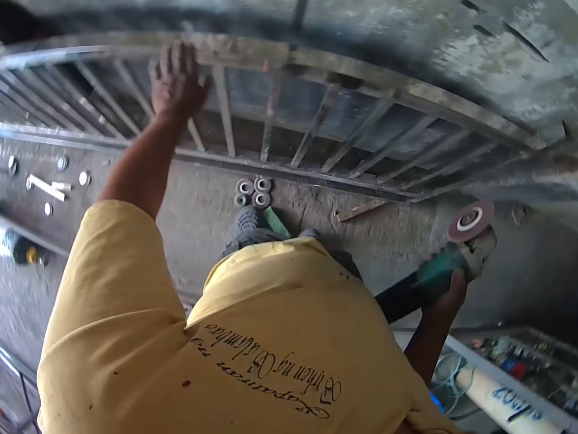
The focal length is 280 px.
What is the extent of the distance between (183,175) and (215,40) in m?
0.751

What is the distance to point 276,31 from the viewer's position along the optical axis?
0.511 meters

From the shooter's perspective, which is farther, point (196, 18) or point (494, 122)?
point (494, 122)

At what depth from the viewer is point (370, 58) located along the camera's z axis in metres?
0.539

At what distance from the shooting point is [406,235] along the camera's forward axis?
4.489 ft

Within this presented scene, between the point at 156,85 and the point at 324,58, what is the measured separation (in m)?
0.375

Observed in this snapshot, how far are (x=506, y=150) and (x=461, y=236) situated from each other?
63.8 centimetres

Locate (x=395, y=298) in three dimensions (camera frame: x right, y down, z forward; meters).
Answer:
(0.188, 0.144, 0.451)

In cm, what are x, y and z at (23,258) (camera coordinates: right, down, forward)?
(-135.4, 26.8, 94.2)

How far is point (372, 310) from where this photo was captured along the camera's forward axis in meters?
0.323

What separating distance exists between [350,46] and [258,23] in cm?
20.6

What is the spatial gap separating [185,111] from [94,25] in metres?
0.481

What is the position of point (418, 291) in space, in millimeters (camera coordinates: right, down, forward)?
(216, 126, 419)

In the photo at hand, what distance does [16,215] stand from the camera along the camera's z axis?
96.4 centimetres

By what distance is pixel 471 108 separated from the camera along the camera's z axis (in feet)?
1.915

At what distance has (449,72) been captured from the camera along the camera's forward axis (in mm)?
502

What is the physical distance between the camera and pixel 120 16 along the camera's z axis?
1.522ft

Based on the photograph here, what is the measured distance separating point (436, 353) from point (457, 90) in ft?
1.913

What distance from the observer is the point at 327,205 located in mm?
1312
